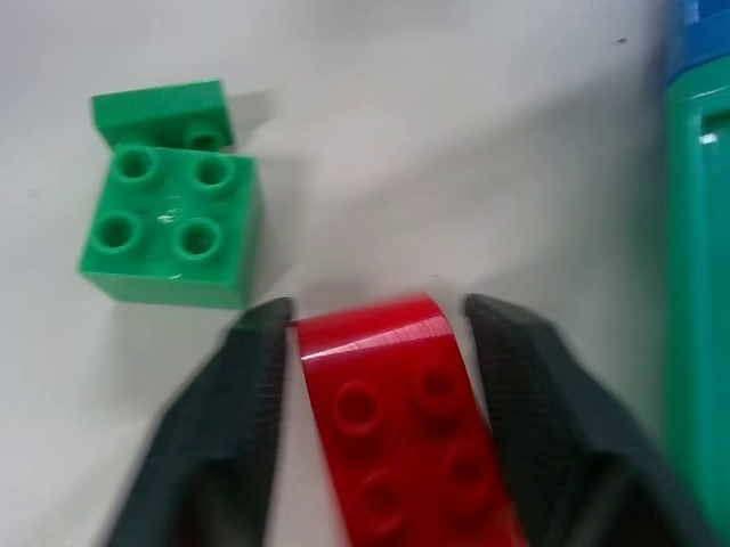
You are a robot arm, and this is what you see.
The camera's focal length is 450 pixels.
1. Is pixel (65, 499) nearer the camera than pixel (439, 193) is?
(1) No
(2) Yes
(2)
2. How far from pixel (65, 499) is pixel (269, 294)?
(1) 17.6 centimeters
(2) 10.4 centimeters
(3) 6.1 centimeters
(3)
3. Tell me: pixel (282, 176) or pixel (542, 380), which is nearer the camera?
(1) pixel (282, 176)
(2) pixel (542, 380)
(2)
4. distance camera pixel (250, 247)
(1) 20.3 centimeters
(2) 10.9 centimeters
(2)
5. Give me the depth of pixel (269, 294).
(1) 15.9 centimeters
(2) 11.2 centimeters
(2)
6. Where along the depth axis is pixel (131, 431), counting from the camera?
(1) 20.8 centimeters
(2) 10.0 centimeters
(2)
